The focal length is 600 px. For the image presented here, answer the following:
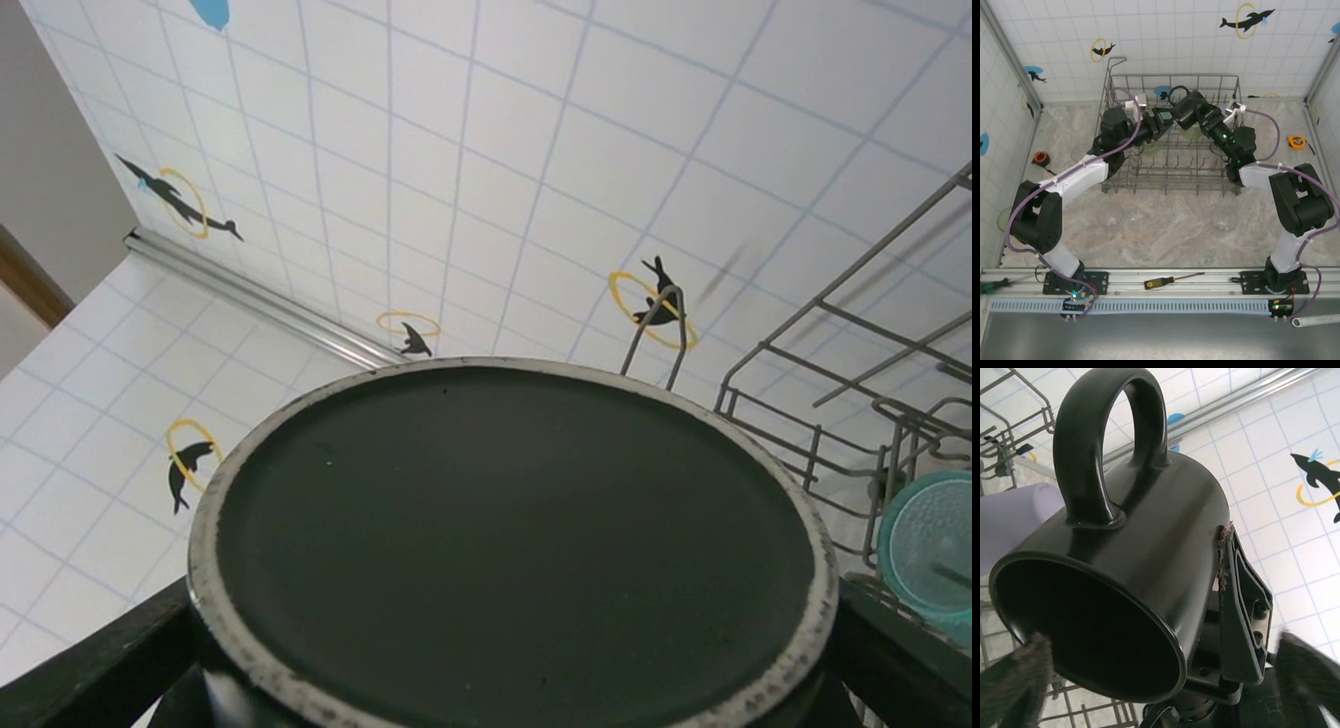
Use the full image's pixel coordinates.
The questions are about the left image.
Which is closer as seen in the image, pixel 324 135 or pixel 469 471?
pixel 469 471

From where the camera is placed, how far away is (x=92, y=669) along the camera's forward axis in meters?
0.058

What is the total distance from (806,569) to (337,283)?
0.740 m

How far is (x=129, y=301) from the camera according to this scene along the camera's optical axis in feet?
2.800

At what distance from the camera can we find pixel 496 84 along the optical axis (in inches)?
16.76

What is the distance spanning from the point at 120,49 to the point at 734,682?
738mm

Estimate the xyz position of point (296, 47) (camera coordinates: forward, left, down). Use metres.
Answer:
(0.481, 0.160, -0.259)

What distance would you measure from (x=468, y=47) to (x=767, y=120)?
0.204m

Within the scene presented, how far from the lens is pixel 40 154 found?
5.582 feet

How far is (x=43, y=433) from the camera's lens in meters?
0.757

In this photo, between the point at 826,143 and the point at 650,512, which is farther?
the point at 826,143

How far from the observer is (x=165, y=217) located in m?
0.826

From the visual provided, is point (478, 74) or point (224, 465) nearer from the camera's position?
point (224, 465)

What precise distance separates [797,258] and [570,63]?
0.213 m

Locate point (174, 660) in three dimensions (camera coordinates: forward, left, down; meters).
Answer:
(0.065, 0.035, 0.033)

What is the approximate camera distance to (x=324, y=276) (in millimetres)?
763

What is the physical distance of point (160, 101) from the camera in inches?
24.35
